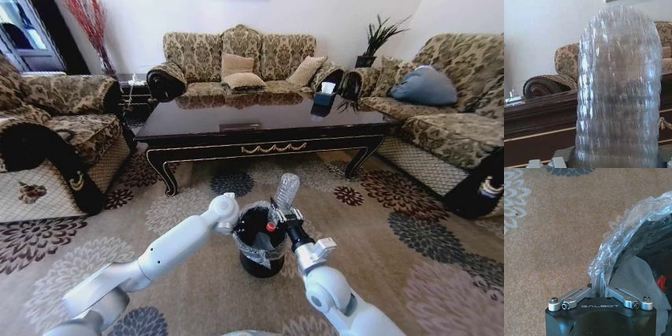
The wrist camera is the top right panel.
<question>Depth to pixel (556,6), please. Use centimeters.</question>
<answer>306.1</answer>
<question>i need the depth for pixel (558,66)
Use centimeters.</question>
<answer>277.0</answer>
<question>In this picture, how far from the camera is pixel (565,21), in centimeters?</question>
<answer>304.9</answer>
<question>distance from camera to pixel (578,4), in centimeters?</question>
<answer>301.5</answer>
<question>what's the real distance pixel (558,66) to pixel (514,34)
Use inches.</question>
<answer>31.4</answer>
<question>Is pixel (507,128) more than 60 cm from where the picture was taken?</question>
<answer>yep</answer>
